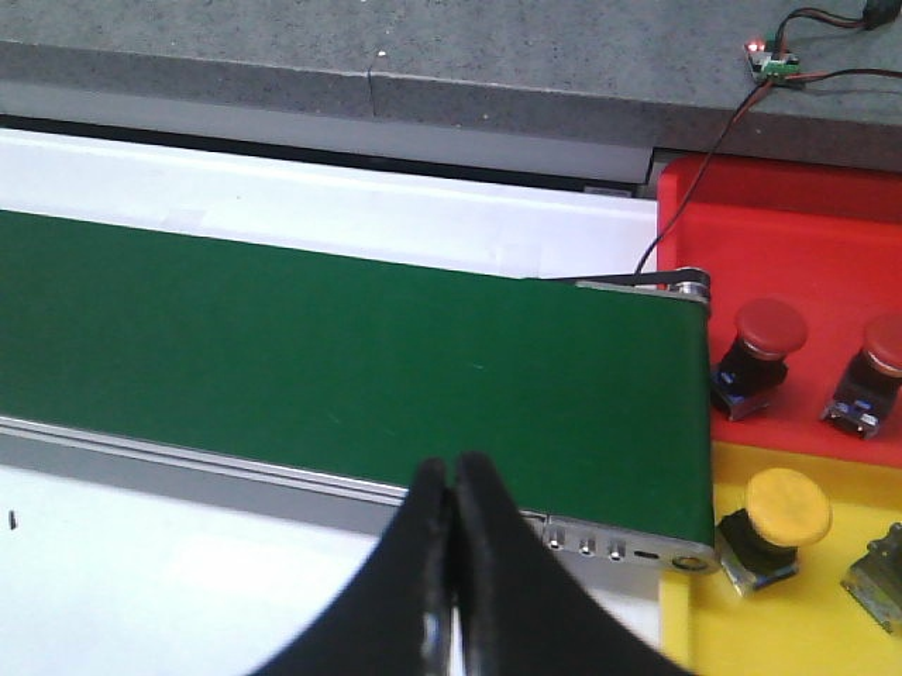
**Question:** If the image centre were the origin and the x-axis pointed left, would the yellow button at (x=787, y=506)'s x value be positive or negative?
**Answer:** negative

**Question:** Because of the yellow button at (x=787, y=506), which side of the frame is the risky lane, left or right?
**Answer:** right

